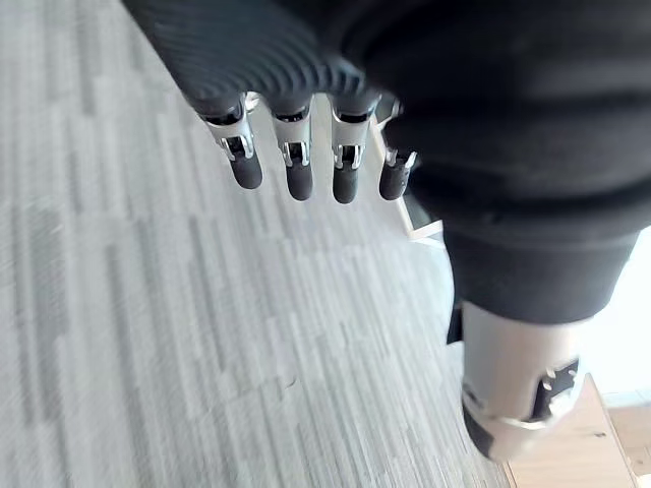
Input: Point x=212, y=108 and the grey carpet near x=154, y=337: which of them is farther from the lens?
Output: The grey carpet near x=154, y=337 is more distant.
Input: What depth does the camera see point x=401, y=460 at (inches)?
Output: 49.6 inches or so.
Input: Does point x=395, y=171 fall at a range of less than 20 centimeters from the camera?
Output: Yes
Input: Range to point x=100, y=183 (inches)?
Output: I'd say 26.2 inches.
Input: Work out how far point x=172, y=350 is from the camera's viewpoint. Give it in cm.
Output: It's roughly 68.3 centimeters from the lens.
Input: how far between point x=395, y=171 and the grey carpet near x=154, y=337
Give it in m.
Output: Roughly 0.700 meters.
